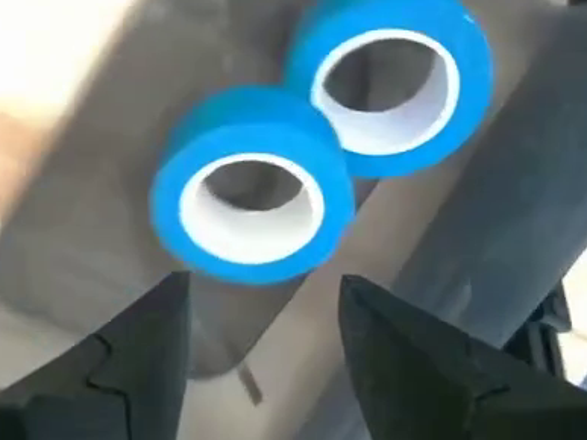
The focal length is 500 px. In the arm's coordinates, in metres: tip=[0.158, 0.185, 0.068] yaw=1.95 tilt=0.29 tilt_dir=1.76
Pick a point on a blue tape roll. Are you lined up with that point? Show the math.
Blue tape roll: at (252, 246)
Spot straight below the gripper: (186, 171)
Gap right in the picture ≈ 0.012 m
Gap up in the picture ≈ -0.011 m
Picture right, in the arm's axes = (cos(yaw), sin(yaw)) = (cos(1.95), sin(1.95)) = (-0.370, 0.929)
Picture up, in the arm's axes = (-sin(yaw), cos(yaw)) = (-0.929, -0.370)
Move = gap right × picture right + gap up × picture up = 0.012 × (-0.370, 0.929) + (-0.011) × (-0.929, -0.370) = (0.006, 0.015) m
Target = tip + move = (0.158, 0.185) + (0.006, 0.015) = (0.164, 0.200) m
Length of the move = √(0.006² + 0.015²) = 0.016 m
Lined up (within 0.02 m)? 0.016 < 0.02, so yes
